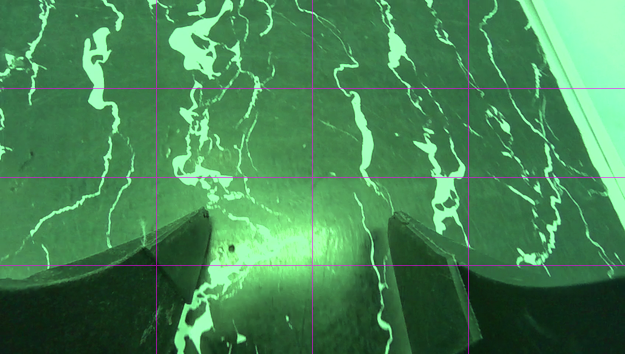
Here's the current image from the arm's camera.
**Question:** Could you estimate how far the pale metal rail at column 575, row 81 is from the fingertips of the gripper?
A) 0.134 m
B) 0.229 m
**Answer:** B

